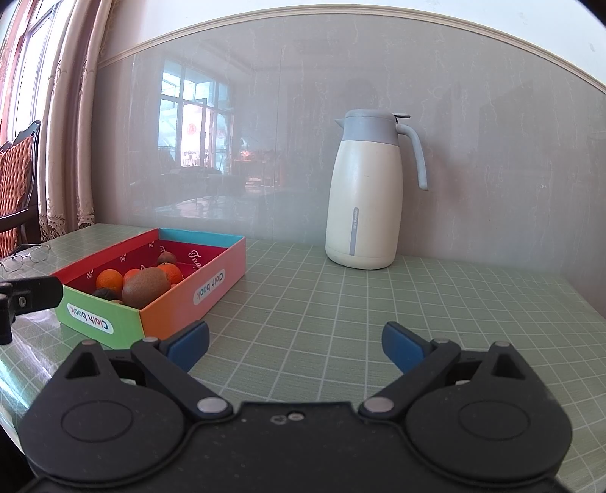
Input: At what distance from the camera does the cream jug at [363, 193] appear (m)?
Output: 0.424 m
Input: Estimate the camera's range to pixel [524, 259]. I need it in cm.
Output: 48.8 cm
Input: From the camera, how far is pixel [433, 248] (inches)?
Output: 21.4 in
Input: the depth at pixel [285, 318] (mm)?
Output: 309 mm
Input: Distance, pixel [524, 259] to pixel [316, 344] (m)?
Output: 0.549 m
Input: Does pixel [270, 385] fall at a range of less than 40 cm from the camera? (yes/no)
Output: Yes
